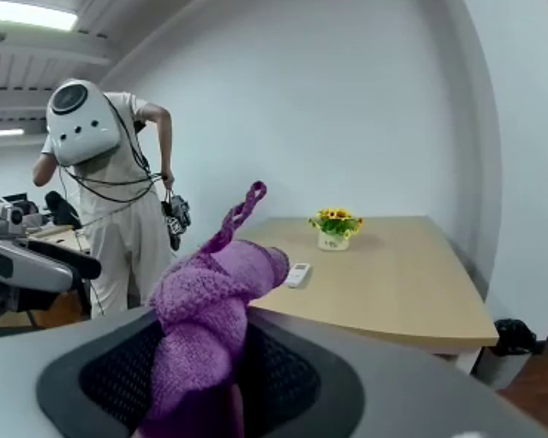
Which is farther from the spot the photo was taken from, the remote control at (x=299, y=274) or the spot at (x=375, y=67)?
The spot at (x=375, y=67)
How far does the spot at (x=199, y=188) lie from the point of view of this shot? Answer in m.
1.804m
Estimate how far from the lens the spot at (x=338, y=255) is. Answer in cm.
88.6cm
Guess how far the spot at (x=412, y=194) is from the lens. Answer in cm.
120.9cm
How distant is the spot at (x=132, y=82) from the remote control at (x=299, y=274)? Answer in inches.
99.0in
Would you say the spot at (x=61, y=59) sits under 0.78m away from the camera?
No
